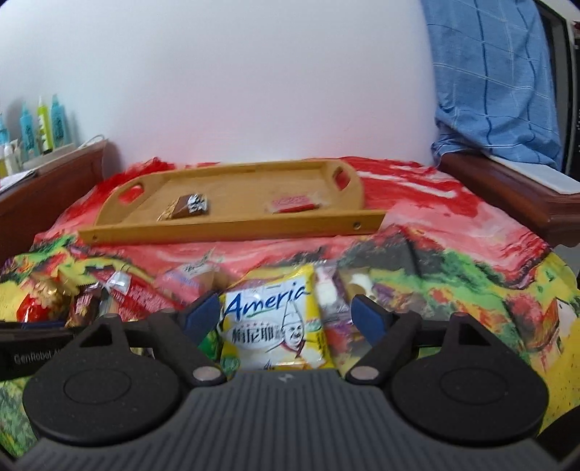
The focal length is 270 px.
**With the point at <256, 346> as zero, what's the depth of the point at <88, 200>?**
~36.5 centimetres

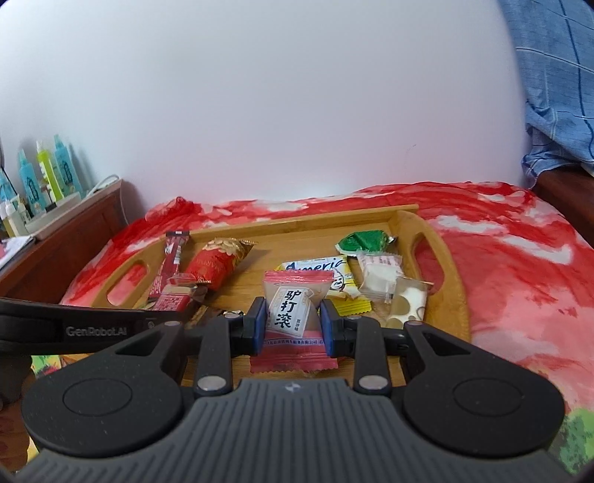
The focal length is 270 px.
**With the point at <190, 281> as zero, what's the depth of the point at <183, 58>?**
~21.6 centimetres

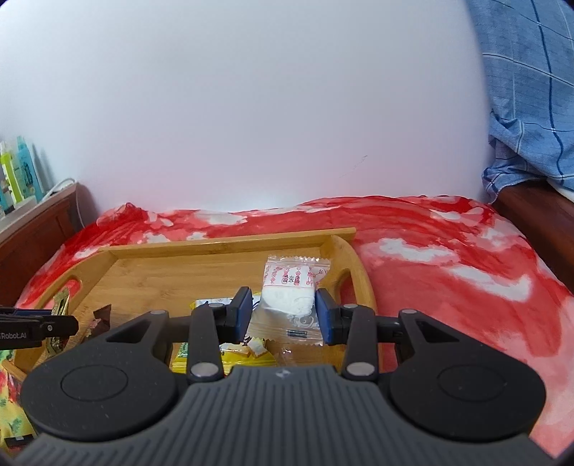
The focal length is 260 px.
**With the point at <438, 410> as zero, what's the depth of the point at <501, 315>?**
~13.9 centimetres

